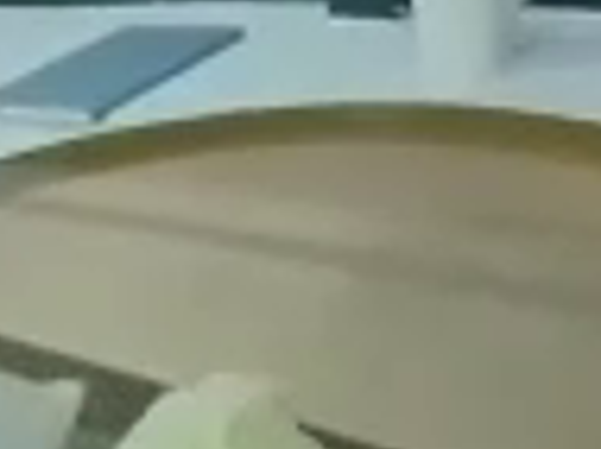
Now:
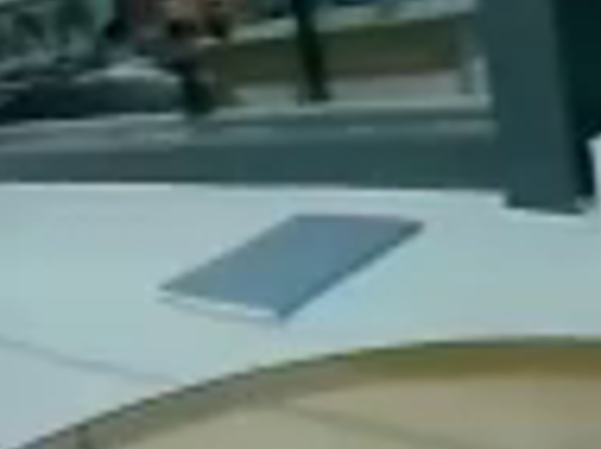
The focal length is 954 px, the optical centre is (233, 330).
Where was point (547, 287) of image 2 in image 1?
[358, 79]
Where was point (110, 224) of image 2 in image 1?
out of view
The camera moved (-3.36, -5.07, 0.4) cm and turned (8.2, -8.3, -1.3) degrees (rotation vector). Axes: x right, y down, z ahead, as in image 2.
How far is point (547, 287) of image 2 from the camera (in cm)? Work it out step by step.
Same point in image 1: (358, 79)
Lens distortion: too large to triangulate
Estimated depth ≈ 71.4 cm
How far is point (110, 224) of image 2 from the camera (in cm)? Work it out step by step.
Same point in image 1: out of view, so can't triangulate
Estimated depth ≈ 118.0 cm
